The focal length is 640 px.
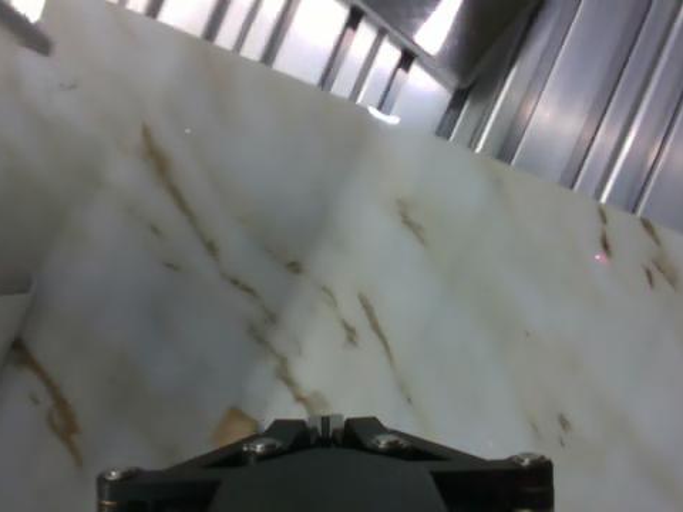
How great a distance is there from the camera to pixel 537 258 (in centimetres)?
38.8

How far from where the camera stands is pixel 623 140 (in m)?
0.39

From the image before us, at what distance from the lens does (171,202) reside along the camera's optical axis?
1.319 feet

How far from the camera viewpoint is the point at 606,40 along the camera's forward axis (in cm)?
39.2

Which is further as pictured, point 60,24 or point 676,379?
point 60,24

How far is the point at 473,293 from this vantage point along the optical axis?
39.0cm

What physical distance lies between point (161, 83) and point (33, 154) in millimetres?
93

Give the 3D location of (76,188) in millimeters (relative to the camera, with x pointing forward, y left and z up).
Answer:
(405, 167, 43)

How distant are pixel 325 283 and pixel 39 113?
21.2 centimetres

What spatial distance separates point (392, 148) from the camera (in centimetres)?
39.5

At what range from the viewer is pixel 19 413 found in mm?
405

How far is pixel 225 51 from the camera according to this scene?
40.2 centimetres

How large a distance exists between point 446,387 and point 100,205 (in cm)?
24.3

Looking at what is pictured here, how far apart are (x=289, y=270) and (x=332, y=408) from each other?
0.09m

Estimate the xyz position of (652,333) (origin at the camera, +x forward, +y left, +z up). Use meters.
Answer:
(0.384, -0.184, -0.046)

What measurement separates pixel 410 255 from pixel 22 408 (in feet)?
0.86

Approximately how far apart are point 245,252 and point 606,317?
222 millimetres

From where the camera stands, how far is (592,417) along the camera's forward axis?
1.261 ft

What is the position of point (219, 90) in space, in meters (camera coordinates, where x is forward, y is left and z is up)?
(0.402, 0.076, 0.104)
